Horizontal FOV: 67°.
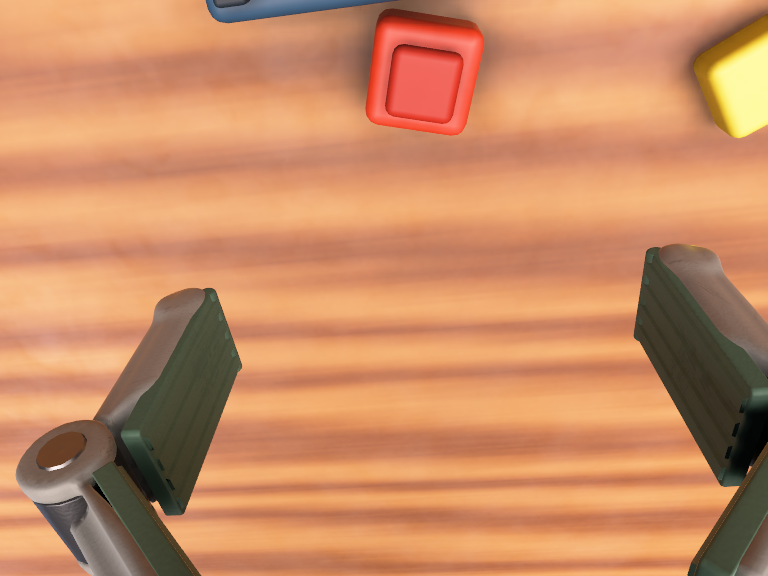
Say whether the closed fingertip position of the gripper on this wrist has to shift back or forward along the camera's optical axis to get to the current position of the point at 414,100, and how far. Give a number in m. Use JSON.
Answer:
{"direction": "forward", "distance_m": 0.092}

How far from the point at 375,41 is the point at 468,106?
4.6cm

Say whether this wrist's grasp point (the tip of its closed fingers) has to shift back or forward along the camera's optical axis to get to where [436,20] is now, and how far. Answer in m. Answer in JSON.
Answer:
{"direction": "forward", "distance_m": 0.091}

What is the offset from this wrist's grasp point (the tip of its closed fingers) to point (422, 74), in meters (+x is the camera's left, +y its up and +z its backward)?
(-0.005, 0.088, -0.087)

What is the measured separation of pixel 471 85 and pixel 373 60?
0.041 meters

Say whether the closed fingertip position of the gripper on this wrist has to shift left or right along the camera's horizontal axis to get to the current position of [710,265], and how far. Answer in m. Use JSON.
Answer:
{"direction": "right", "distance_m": 0.055}

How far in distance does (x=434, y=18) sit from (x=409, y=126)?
0.043 metres

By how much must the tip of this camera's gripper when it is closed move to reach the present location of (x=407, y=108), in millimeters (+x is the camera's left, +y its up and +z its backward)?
(1, 77, -94)

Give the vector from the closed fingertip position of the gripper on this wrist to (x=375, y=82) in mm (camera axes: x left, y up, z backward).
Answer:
(14, 89, -98)

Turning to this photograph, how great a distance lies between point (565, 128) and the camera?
268mm

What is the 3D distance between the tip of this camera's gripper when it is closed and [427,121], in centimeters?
12.3

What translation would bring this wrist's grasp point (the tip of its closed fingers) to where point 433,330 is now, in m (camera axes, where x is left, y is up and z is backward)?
(-0.019, -0.020, -0.203)

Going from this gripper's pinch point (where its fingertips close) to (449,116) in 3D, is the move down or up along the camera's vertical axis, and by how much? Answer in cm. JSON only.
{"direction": "up", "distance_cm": 7.4}

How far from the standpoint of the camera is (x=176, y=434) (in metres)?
0.109

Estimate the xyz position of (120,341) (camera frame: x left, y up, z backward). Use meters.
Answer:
(0.161, -0.033, -0.351)

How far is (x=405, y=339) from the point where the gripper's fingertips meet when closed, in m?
0.209

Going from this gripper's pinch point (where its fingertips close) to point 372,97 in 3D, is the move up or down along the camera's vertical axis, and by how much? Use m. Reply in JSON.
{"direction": "up", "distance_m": 0.084}

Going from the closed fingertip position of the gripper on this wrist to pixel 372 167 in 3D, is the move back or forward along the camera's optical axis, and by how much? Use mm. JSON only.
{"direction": "forward", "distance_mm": 146}

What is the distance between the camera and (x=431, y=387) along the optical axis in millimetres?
365

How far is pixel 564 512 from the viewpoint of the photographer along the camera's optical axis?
1.428 feet
